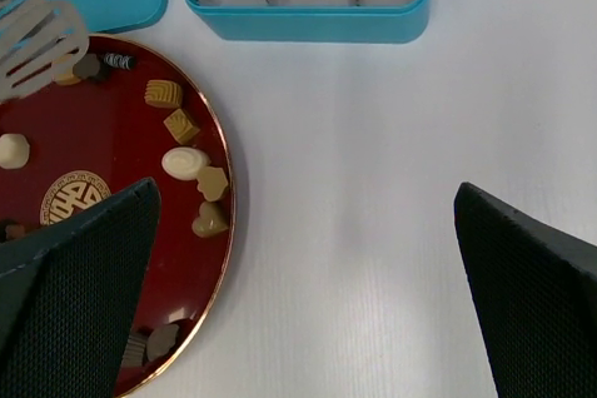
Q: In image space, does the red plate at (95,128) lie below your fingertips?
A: Nope
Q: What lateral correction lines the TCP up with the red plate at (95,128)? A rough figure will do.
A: Left 19 cm
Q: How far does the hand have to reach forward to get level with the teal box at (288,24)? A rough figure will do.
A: 22 cm
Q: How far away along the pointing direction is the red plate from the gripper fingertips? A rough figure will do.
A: 19 cm
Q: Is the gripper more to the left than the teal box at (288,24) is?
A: Nope
